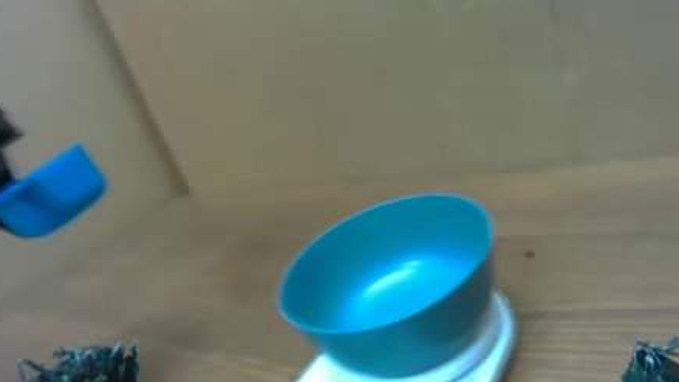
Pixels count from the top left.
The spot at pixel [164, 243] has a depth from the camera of 35.2 inches.
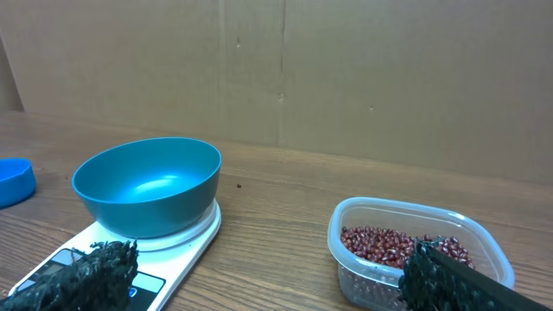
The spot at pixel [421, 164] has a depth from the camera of 22.7 inches.
